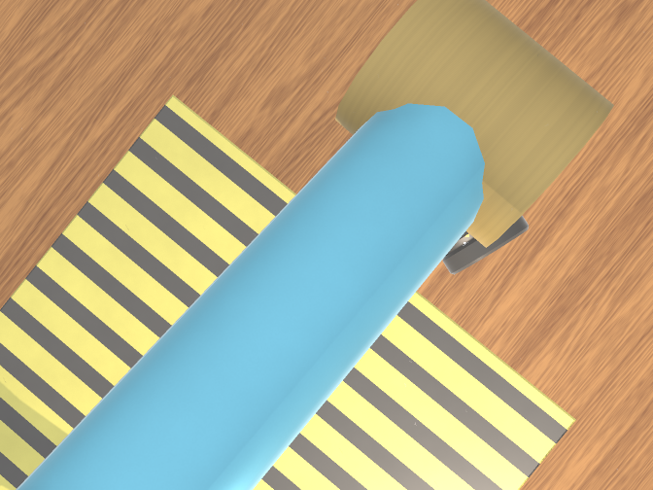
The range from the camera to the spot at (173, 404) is 293 millimeters.
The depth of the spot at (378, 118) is 362 millimeters.
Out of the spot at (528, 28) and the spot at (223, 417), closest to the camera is the spot at (223, 417).
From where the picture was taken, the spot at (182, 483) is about 286 millimeters away.
